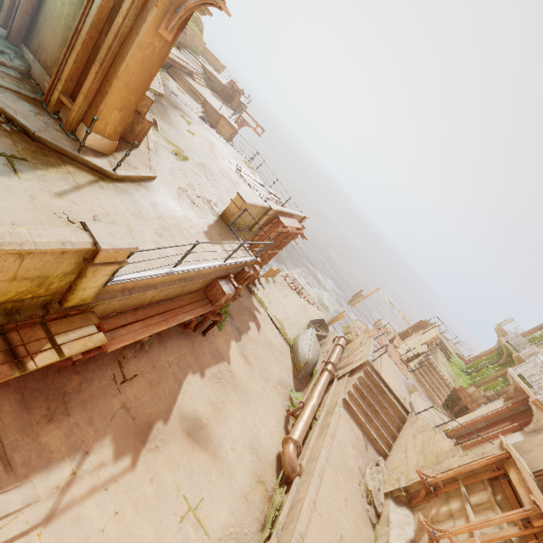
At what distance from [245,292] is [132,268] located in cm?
1063

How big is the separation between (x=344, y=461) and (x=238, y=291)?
23.3ft

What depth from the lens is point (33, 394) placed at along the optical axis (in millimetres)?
4859

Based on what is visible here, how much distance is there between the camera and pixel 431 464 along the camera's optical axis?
9719 mm

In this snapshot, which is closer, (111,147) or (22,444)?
(22,444)

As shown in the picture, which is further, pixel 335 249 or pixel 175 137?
pixel 335 249

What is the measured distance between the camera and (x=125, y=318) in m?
5.84

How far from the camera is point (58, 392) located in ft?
17.2

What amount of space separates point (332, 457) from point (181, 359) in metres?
6.09

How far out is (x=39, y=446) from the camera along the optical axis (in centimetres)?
467

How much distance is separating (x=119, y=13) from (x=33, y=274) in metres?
5.55

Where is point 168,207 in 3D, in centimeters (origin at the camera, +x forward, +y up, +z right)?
(804, 190, -305)

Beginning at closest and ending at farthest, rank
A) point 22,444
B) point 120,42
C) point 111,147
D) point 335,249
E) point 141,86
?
1. point 22,444
2. point 120,42
3. point 141,86
4. point 111,147
5. point 335,249

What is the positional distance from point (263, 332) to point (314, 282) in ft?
77.0

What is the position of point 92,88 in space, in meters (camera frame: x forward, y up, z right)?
(6.07, 4.09, -4.00)

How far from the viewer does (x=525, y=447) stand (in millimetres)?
10664

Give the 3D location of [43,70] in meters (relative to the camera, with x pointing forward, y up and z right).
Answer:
(6.82, 5.04, -5.72)

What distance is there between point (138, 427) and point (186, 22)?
29.8 feet

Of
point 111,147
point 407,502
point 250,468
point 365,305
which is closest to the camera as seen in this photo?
point 111,147

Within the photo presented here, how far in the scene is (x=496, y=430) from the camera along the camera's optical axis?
41.5ft

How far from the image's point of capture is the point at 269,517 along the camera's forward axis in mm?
7387

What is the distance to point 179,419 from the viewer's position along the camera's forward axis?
24.0 ft

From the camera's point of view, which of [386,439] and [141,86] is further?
[386,439]
